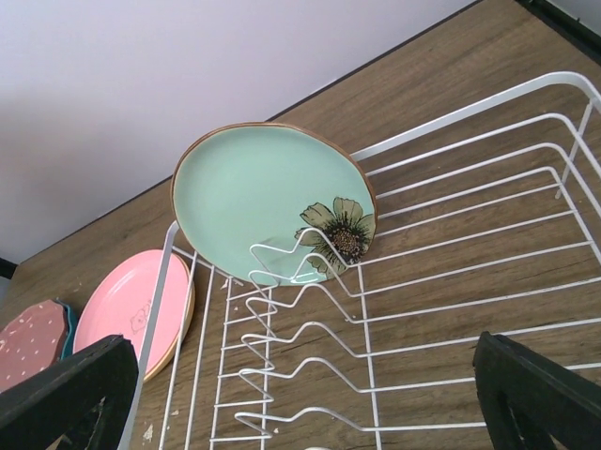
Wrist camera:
**If air were blown at the pink plate at 117,308 from the outside inward toward the photo's middle, which way would the pink plate at 117,308 be pushed, left or right?
A: right B: left**
A

**To get the pink plate at 117,308 out of the picture by the shortest sideways route, do I slide it right or left?
A: left B: right**
A

